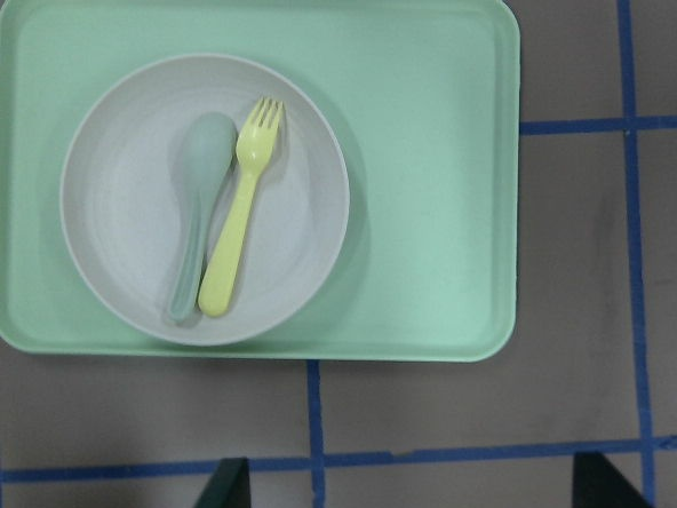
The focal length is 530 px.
<question>If someone wants to set a spoon beside the fork at <255, 143> on the side opposite the gripper, which side, right or left, in the camera's view should they use?</question>
<answer>left</answer>
<question>If I add a logo on one half, which half makes it overlap the part of the plate at <122, 222>, left or right?</question>
<answer>left</answer>
